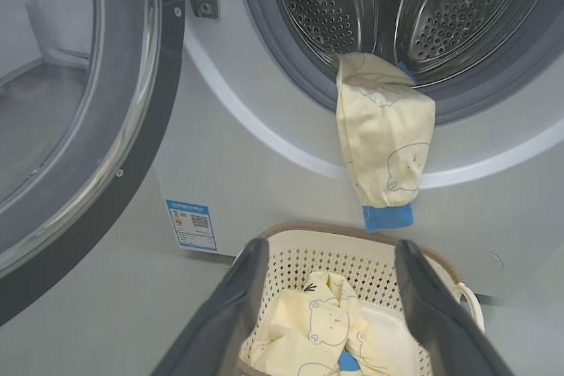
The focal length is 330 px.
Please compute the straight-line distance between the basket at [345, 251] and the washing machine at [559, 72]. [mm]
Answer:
343 millimetres.
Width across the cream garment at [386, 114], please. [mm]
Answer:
107 millimetres.
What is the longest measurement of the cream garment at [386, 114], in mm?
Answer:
178 millimetres.
